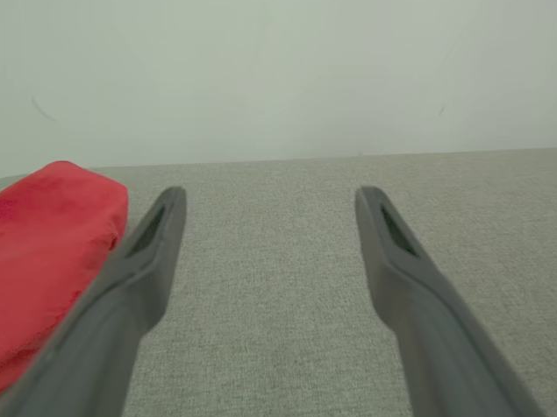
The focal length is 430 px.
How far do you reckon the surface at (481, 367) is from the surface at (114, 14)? 55.6cm
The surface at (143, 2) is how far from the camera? 49.4cm
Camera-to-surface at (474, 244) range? 30.5cm
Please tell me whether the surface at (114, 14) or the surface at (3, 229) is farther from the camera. The surface at (114, 14)
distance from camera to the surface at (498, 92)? 60.0cm
